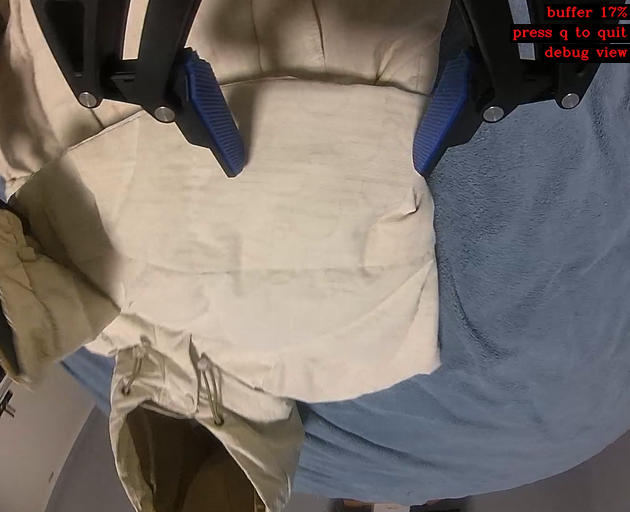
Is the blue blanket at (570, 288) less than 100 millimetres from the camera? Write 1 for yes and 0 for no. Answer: 0
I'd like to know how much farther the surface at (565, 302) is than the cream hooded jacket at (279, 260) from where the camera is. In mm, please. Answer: 37
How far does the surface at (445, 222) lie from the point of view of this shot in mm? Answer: 178
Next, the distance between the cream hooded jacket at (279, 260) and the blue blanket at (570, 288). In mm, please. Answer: 248
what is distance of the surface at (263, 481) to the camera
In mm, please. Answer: 245
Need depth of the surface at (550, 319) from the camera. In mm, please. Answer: 198
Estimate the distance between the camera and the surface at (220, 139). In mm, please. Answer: 91
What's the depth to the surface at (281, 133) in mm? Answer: 115
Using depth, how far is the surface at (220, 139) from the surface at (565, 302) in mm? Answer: 292
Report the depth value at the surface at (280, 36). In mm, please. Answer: 106
